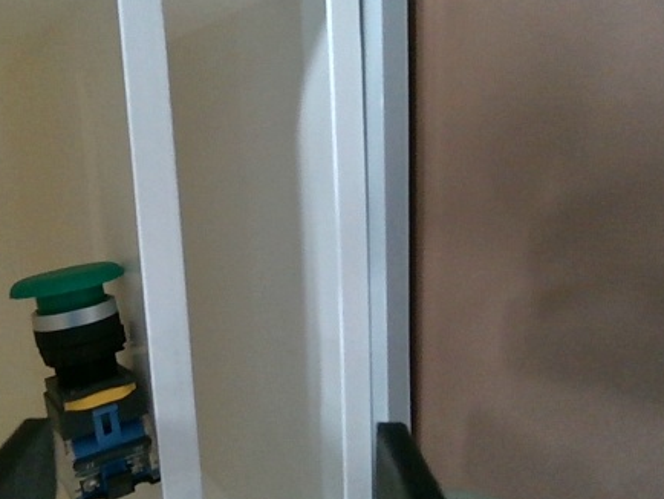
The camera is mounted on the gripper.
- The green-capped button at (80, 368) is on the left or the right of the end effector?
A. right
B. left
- B
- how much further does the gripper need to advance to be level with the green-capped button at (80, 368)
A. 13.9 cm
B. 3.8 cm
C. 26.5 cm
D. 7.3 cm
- B
